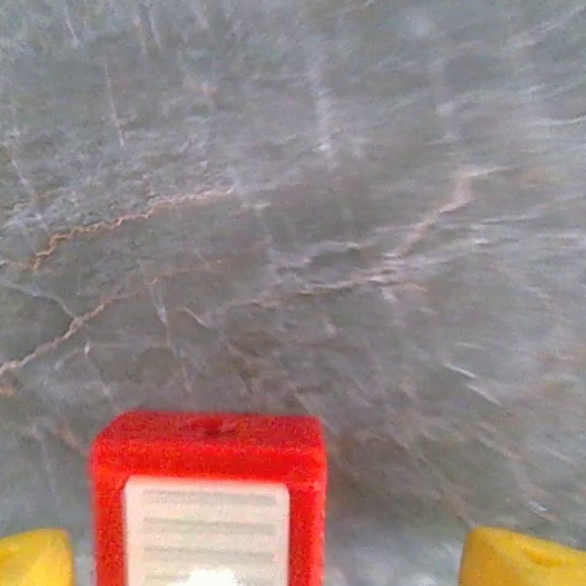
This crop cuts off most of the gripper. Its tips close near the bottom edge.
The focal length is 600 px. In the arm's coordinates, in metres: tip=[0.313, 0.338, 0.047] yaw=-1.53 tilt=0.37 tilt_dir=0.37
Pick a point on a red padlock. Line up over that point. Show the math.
Red padlock: at (208, 498)
Where the gripper would land: (270, 546)
Offset right in the image ≈ -0.011 m
Offset up in the image ≈ 0.007 m
Image right, in the arm's axes = (cos(yaw), sin(yaw)) = (cos(-1.53), sin(-1.53)) = (0.041, -0.999)
Image up, in the arm's axes = (-sin(yaw), cos(yaw)) = (0.999, 0.041)
Move = offset right × image right + offset up × image up = -0.011 × (0.041, -0.999) + 0.007 × (0.999, 0.041) = (0.007, 0.011) m
Goal = tip + move = (0.313, 0.338) + (0.007, 0.011) = (0.320, 0.349) m
Length of the move = √(0.007² + 0.011²) = 0.013 m
Lined up before the move (within 0.02 m)? 0.013 < 0.02, so yes
